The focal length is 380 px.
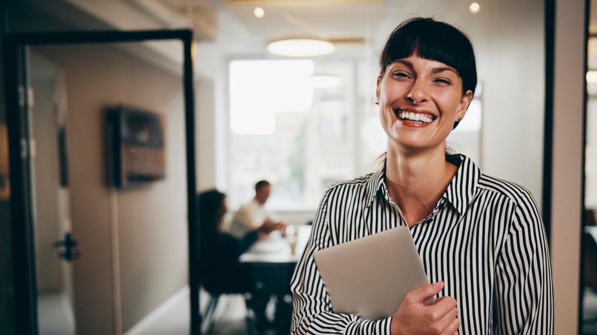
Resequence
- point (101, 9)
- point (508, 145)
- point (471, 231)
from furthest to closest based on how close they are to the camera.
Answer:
point (101, 9)
point (508, 145)
point (471, 231)

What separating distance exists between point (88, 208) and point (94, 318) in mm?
815

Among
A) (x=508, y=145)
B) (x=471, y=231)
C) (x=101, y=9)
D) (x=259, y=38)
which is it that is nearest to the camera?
(x=471, y=231)

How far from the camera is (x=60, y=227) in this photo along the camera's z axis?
300 centimetres

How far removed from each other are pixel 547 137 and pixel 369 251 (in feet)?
4.90

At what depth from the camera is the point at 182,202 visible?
139 inches

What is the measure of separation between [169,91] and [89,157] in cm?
99

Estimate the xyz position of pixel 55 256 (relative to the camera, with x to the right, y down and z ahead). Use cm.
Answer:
(-199, 73, 309)

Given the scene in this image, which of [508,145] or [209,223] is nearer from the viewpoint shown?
[508,145]

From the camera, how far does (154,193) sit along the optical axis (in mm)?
3389

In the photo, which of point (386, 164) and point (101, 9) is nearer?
point (386, 164)

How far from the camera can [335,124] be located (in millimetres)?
4828

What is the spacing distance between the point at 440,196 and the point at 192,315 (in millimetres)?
1864

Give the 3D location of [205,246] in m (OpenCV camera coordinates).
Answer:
(-0.77, 0.65, 3.11)

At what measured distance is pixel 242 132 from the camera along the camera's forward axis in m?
4.75

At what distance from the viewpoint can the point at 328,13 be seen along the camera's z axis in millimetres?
3109

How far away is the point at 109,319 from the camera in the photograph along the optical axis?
114 inches

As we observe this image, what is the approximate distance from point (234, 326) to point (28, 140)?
6.91 ft

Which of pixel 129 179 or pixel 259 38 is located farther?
pixel 259 38

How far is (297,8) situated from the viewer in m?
2.99

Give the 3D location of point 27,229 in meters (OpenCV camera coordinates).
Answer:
(-1.65, 0.37, 2.28)

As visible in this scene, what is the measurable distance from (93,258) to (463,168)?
2787 mm

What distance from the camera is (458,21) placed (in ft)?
7.17
